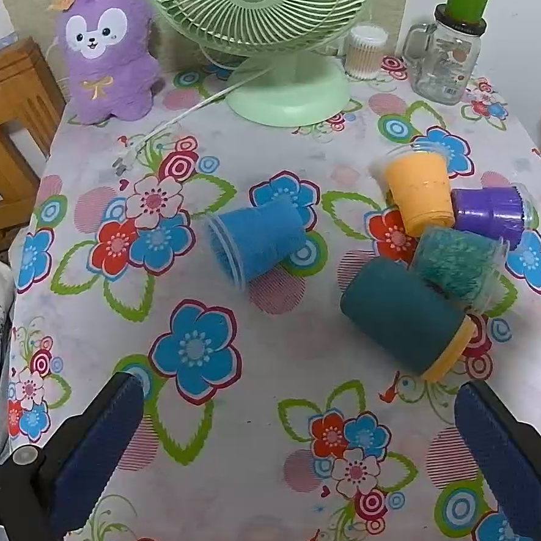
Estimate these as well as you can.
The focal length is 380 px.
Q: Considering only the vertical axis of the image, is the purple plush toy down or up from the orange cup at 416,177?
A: up
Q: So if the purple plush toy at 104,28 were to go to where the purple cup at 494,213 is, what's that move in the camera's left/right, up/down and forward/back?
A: 43.3 cm to the right, 24.4 cm down, 2.2 cm back
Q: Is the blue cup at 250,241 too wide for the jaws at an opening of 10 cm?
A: no
